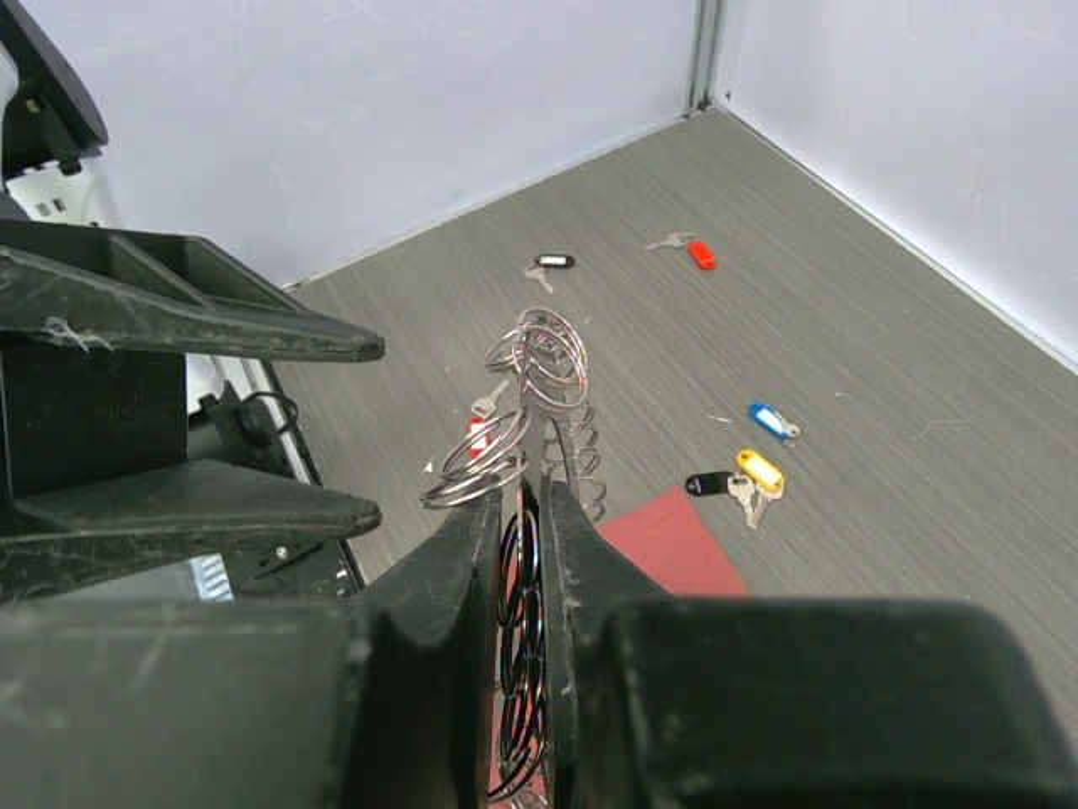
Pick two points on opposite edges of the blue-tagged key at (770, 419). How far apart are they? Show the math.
Actual span ≈ 5.4 cm
Opposite edges: (750, 404), (796, 439)
Span in the image = sqrt((796 - 750)^2 + (439 - 404)^2) = 58 px
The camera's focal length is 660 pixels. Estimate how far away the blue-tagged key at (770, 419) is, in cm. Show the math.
Depth = focal length * actual span / span in the image = 660 * 5.4 / 58 = 61.4 cm
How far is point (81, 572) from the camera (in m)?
0.151
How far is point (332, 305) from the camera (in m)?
0.791
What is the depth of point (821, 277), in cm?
75.0
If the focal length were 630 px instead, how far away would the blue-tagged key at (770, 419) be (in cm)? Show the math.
Depth = focal length * actual span / span in the image = 630 * 5.4 / 58 = 58.7 cm
